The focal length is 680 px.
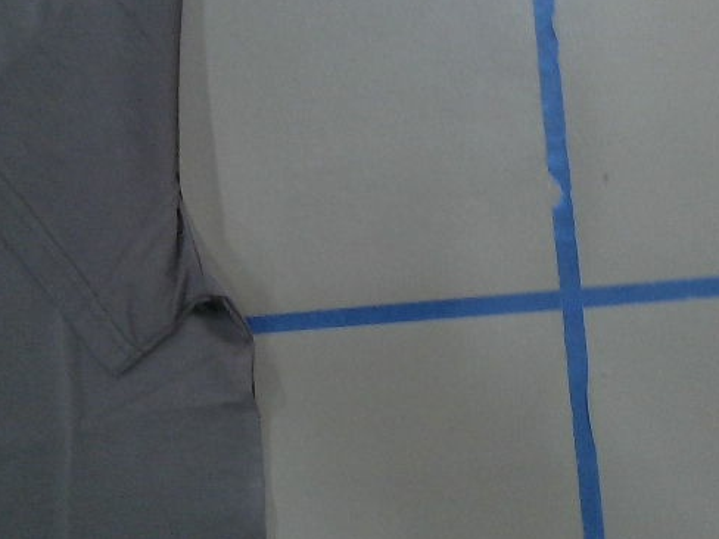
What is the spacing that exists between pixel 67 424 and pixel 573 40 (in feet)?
1.069

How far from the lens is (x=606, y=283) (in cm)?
32.5

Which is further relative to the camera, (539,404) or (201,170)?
(201,170)

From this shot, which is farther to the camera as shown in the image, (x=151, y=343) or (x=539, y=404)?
(x=151, y=343)

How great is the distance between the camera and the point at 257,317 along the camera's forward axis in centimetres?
35.2

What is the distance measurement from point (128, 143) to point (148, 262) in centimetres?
6.4

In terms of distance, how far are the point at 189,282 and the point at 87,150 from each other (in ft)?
0.299

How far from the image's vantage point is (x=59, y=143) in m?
0.364

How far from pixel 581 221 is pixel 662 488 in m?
0.130

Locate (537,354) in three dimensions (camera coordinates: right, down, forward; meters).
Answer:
(0.085, 0.041, 0.330)

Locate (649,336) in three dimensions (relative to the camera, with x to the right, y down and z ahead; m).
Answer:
(0.136, 0.031, 0.322)

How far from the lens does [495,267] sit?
1.090 ft

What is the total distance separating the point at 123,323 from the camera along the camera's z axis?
0.358 meters

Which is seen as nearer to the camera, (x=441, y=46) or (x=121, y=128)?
(x=441, y=46)

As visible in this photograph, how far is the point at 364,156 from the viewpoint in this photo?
0.341 metres

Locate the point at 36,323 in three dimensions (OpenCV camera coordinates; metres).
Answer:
(-0.175, 0.029, 0.368)

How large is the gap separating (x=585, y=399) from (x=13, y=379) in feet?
0.980

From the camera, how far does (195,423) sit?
1.168 feet

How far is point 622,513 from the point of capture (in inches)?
12.83

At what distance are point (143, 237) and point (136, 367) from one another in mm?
68

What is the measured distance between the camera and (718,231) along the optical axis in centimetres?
31.7
